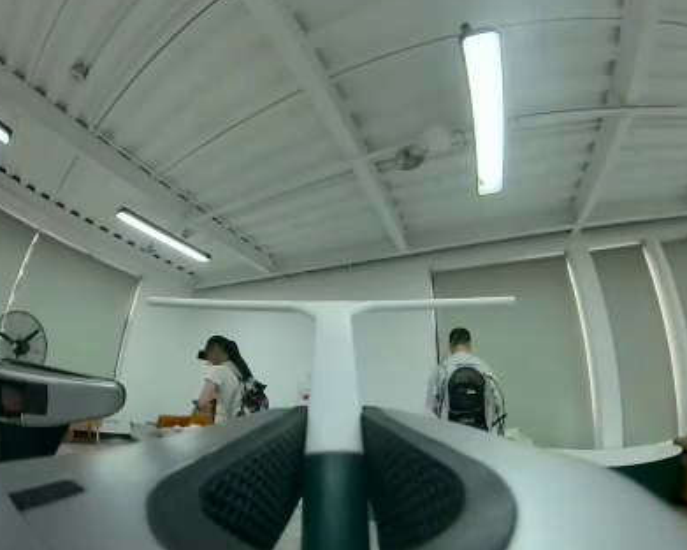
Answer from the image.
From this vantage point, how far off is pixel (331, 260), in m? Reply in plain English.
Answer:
The camera sees pixel (331, 260) at a depth of 3.314 m.
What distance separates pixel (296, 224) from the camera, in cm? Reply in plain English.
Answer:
From where the picture was taken, pixel (296, 224) is about 286.6 cm away.
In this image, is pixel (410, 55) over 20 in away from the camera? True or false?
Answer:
True.
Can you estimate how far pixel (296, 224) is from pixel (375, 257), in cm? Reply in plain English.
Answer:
The segment joining pixel (375, 257) and pixel (296, 224) has a length of 97.9 cm.
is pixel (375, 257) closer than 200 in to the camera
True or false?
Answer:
True.
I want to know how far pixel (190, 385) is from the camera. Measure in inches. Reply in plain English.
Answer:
The estimated depth of pixel (190, 385) from the camera is 146.2 in.
